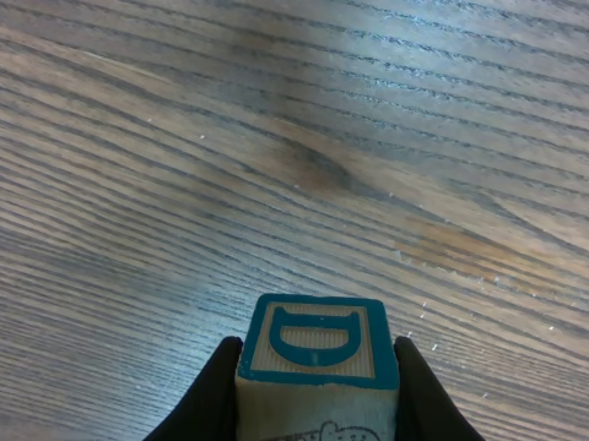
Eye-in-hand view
Say whether the point at x=80, y=327 sits closer to the lens than the cube located at x=317, y=349 does. Return a boolean. False
Compute the depth of the point at x=334, y=275 in camera coordinates. Roughly 0.158 m
What depth would a depth sensor at the camera report for the point at x=250, y=169? Roughly 0.146 m
please estimate depth for the point at x=396, y=167 Roughly 0.144 m
